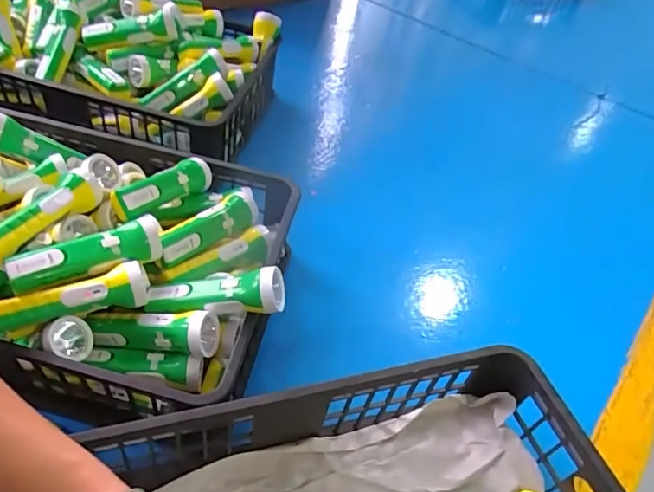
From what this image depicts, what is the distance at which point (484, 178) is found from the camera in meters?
1.994

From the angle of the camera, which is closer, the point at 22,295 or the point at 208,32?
the point at 22,295

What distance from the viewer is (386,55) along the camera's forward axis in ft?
5.558

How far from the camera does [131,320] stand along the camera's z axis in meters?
0.584

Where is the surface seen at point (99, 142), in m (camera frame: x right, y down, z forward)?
(-0.365, -0.164, 0.790)

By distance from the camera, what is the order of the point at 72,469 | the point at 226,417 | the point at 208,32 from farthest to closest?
the point at 208,32, the point at 226,417, the point at 72,469

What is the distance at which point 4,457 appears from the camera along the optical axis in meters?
0.276

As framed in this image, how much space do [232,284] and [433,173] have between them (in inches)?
59.27

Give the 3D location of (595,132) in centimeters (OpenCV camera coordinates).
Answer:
(82.3, -34.2, 169.9)

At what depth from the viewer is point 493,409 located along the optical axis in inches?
25.79

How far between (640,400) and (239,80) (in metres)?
0.870

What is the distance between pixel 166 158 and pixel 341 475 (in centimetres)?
53.7

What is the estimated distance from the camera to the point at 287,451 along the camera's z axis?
587 mm

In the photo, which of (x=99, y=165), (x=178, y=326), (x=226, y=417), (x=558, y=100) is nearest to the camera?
(x=226, y=417)

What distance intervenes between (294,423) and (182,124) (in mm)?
552

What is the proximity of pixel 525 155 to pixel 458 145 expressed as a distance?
228 mm

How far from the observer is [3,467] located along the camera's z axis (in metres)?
0.276

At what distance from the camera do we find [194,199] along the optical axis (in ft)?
2.519

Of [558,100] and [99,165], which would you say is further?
[558,100]

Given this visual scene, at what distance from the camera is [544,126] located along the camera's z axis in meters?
1.766

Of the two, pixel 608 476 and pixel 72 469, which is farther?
pixel 608 476

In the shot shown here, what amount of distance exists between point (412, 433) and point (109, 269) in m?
0.435

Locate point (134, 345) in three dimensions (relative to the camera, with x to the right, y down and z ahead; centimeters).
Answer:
(-23.6, 12.1, 58.1)
